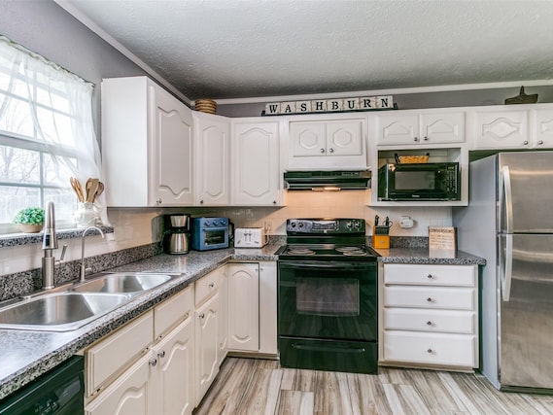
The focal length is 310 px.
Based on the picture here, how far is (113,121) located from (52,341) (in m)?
1.43

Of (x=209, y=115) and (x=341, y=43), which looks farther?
(x=209, y=115)

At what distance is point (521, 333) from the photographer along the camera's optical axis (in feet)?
6.83

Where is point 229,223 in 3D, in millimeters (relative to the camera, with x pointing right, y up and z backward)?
(-449, -149, -2981)

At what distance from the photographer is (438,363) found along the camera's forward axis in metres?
2.33

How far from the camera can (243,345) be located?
2.52 m

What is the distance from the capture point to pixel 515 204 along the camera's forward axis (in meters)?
2.03

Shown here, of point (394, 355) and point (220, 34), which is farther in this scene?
point (394, 355)

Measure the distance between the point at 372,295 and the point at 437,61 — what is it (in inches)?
72.4

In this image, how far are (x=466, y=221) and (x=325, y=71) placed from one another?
1.70 m

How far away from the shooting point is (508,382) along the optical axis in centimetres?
210

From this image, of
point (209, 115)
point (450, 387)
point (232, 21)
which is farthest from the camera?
point (209, 115)

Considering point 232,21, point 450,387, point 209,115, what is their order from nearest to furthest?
1. point 232,21
2. point 450,387
3. point 209,115

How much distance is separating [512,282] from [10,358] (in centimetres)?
257

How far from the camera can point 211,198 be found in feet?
8.90

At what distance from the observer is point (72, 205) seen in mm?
1808

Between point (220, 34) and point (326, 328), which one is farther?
point (326, 328)

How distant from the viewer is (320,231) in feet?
9.48

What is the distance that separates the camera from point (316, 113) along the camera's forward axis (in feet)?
9.14

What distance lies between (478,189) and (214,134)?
2173 millimetres

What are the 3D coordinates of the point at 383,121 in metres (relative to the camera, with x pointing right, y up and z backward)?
(0.91, 0.74, -2.66)

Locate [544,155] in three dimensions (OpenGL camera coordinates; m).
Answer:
(1.72, 0.33, -2.02)

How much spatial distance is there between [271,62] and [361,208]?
1.54 metres
